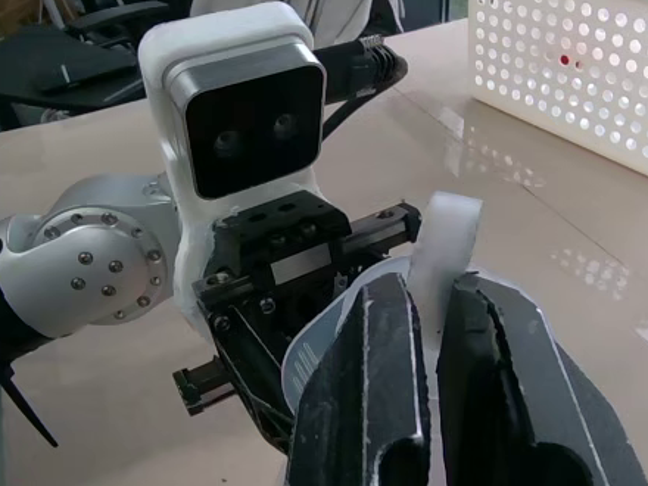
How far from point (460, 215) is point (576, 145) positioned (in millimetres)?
436

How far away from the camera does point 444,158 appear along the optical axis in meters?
0.480

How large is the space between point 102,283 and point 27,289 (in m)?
0.027

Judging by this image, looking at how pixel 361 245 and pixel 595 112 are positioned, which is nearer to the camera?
pixel 361 245

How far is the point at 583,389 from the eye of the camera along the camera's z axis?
0.214 feet

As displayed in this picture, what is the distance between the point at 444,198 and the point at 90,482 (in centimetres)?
26.8

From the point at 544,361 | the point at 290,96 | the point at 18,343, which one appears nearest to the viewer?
the point at 544,361

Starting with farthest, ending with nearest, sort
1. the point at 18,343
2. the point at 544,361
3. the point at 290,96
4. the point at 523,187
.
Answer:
the point at 523,187, the point at 18,343, the point at 290,96, the point at 544,361

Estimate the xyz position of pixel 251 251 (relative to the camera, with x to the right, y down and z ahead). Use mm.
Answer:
(-21, 2, 175)

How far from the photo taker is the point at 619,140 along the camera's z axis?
17.47 inches

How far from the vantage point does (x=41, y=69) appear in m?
0.988

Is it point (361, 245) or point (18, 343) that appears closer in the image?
point (361, 245)

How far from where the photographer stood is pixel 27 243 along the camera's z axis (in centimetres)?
24.1

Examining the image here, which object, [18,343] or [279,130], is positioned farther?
[18,343]

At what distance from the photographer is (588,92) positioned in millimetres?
457

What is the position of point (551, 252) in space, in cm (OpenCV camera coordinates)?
(15.3, 0.6, 38.2)

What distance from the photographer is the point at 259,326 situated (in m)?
0.165

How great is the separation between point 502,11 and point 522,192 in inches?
6.36

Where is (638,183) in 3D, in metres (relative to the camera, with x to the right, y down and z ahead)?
(0.241, -0.046, 0.433)

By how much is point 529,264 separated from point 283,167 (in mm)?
246

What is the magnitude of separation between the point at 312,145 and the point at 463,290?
10.8cm

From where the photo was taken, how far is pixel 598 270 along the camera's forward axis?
366 millimetres

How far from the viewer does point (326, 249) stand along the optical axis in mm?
182
